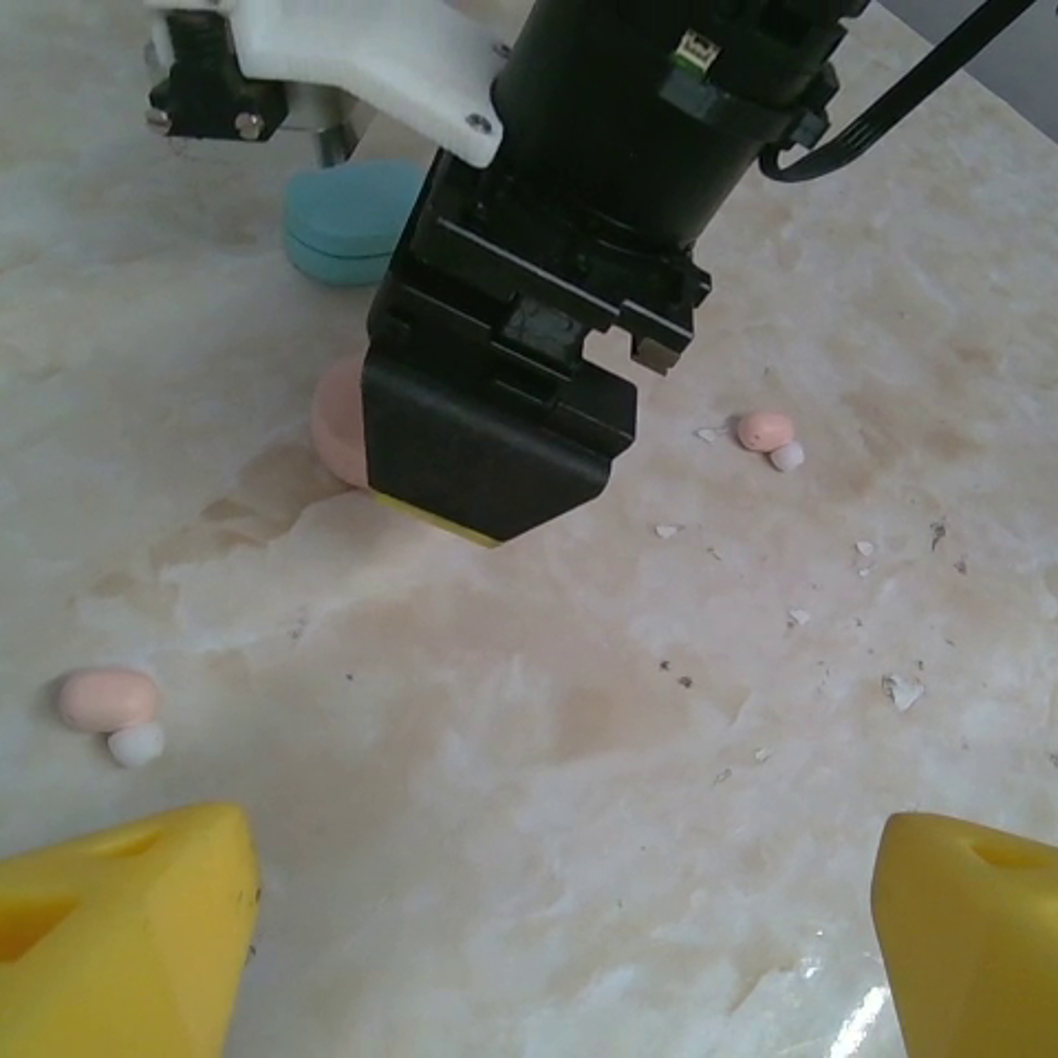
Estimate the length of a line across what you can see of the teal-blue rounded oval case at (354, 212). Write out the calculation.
Actual span ≈ 4.5 cm
Opposite edges: (354, 164), (354, 285)
Span in the image = 285 − 164 = 121 px
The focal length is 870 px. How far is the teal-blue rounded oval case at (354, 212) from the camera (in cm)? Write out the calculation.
Depth = focal length × actual span / span in the image = 870 × 4.5 / 121 = 32.4 cm
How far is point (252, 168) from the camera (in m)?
0.332
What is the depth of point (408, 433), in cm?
19.1
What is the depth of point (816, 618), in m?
0.301
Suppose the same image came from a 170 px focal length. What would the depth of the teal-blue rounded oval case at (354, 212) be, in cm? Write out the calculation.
Depth = focal length × actual span / span in the image = 170 × 4.5 / 121 = 6.3 cm
